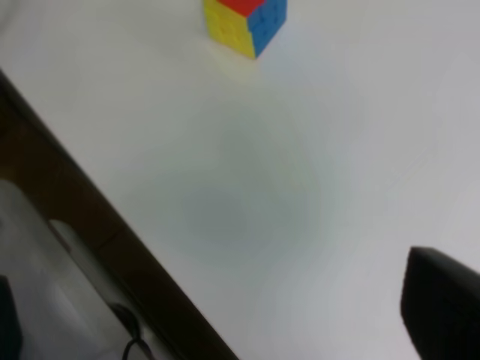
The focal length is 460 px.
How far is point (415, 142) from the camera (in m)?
0.385
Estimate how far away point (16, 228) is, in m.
0.554
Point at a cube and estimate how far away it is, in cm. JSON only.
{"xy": [245, 22], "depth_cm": 38.0}
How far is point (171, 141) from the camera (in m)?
0.395
